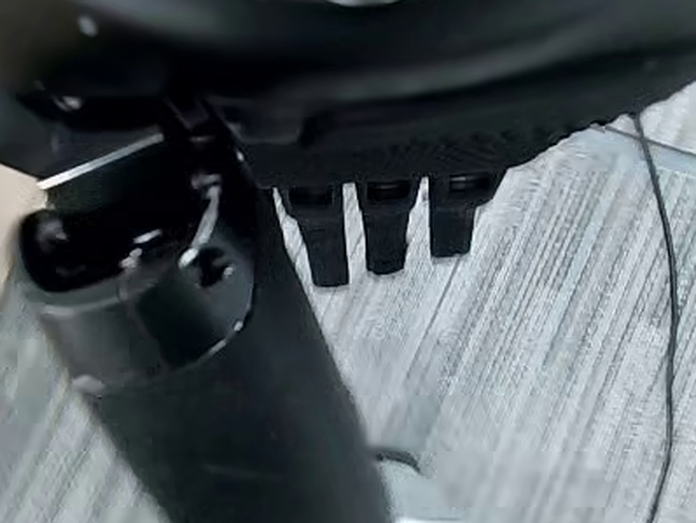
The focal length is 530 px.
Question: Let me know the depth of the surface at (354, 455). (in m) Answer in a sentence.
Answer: The depth is 0.094 m.

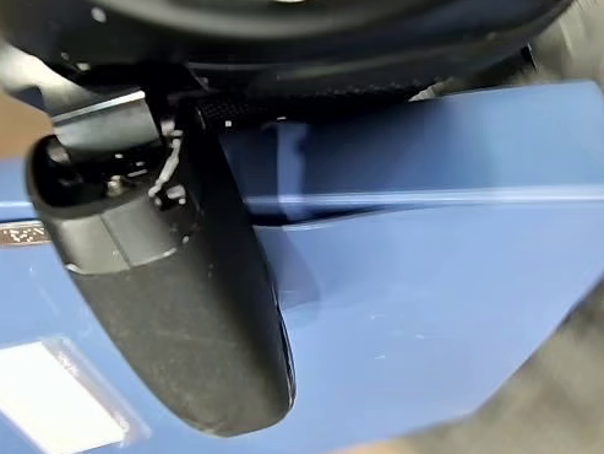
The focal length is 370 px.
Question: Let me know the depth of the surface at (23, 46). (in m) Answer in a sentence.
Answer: The depth is 0.049 m.

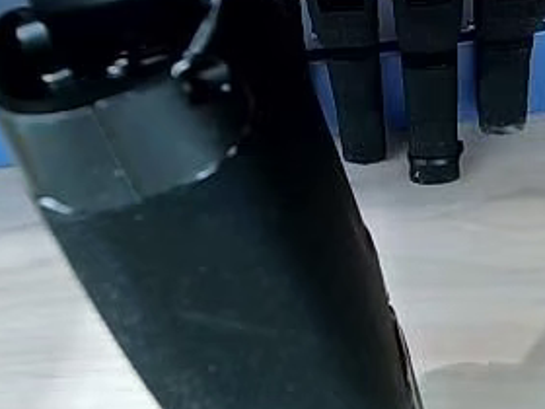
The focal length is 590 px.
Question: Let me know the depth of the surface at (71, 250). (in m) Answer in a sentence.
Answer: The depth is 0.068 m.

